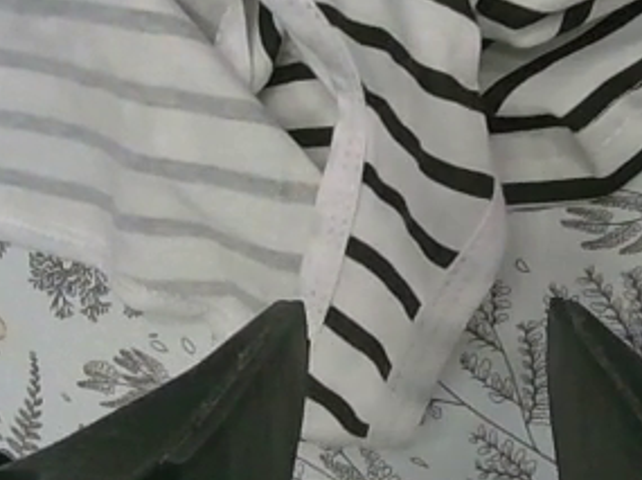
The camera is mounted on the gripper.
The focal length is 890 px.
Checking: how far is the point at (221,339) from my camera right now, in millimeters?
259 millimeters
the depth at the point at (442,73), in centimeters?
17.8 centimeters
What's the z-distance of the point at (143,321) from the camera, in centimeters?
27.1 centimeters
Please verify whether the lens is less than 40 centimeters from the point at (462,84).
yes
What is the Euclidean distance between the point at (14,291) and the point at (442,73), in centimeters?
17.2 centimeters
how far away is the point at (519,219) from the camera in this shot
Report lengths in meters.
0.217 meters
